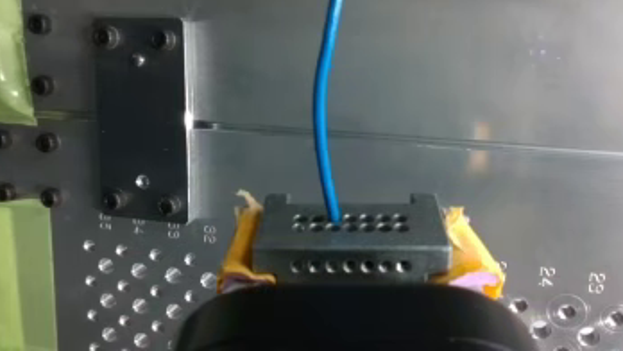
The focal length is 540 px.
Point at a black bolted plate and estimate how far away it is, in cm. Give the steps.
Location: (144, 117)
Edges: (138, 19), (143, 218)
Span in the image = √((143 - 138)² + (218 - 19)²) = 199 px
Actual span ≈ 9.8 cm
Depth = focal length × actual span / span in the image = 540 × 9.8 / 199 = 26.6 cm
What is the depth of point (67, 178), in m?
0.286
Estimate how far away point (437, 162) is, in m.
0.237
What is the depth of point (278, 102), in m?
0.250
